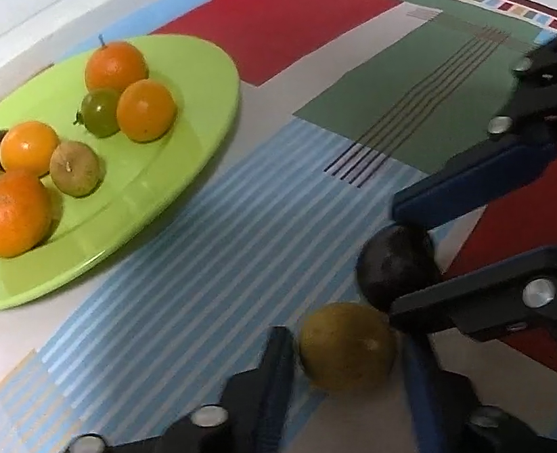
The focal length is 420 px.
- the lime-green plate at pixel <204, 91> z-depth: 21 cm.
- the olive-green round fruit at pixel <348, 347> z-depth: 10 cm.
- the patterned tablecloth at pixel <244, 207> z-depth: 17 cm.
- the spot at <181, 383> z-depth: 13 cm.
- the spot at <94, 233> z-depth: 16 cm.
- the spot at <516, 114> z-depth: 10 cm.
